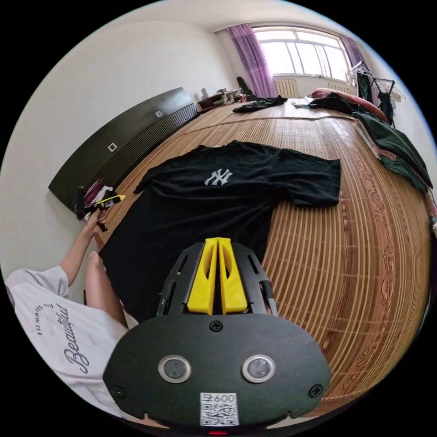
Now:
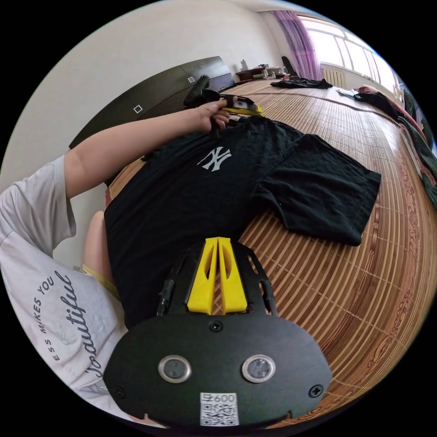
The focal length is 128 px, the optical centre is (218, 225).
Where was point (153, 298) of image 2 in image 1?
hidden
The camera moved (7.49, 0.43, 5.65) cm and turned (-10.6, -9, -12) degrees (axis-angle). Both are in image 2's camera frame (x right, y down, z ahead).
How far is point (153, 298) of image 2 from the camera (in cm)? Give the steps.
Match in image 1: hidden, so can't triangulate
Estimated depth ≈ 22.3 cm
